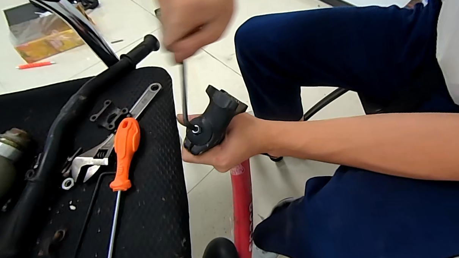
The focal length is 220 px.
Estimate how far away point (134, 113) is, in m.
0.341
